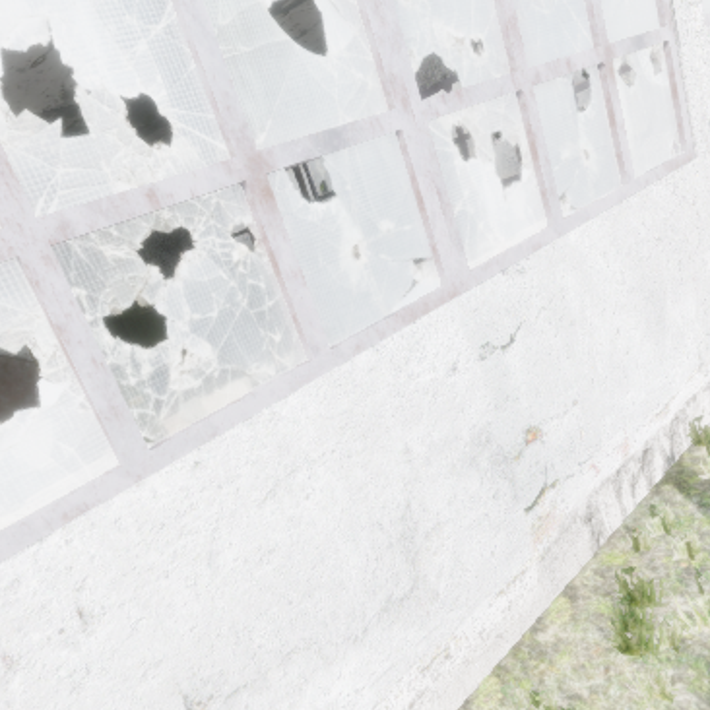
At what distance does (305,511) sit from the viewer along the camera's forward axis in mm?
3569

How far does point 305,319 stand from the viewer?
370 centimetres

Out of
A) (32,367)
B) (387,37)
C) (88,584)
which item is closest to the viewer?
(88,584)

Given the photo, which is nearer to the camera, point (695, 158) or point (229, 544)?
point (229, 544)

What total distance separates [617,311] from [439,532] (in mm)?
2912

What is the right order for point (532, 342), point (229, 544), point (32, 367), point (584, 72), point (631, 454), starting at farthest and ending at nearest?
point (584, 72), point (32, 367), point (631, 454), point (532, 342), point (229, 544)

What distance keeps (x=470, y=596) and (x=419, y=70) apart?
13.1m

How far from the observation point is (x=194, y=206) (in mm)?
12950

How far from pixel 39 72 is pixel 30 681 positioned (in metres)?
9.81

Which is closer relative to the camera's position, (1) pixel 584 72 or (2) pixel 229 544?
(2) pixel 229 544

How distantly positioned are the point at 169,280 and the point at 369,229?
1012cm

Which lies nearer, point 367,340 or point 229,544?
point 229,544

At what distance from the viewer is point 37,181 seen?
54.6ft

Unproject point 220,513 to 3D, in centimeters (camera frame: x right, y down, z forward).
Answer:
(-73, 86, 320)

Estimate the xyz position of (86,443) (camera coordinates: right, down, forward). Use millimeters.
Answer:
(-3920, 1300, 8602)

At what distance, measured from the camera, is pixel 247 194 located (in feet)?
11.6

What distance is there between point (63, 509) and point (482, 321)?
10.3ft

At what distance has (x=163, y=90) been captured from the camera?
1339 cm

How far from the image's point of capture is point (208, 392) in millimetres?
13204

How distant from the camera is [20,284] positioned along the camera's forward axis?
749 inches

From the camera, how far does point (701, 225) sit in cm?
711

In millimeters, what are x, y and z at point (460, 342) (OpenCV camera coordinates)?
(727, -62, 4533)

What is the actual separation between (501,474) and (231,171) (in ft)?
9.61
